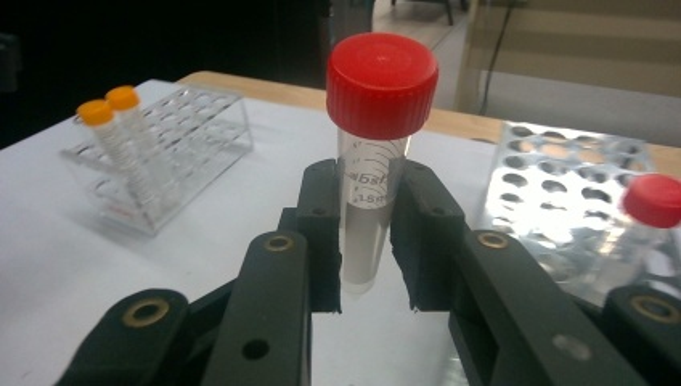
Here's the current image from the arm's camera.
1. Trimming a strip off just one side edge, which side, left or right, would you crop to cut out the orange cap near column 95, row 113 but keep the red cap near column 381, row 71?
Left
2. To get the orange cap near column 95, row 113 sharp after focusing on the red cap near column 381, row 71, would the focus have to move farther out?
Yes
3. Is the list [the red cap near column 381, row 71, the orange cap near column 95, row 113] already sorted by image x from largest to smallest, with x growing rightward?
Yes
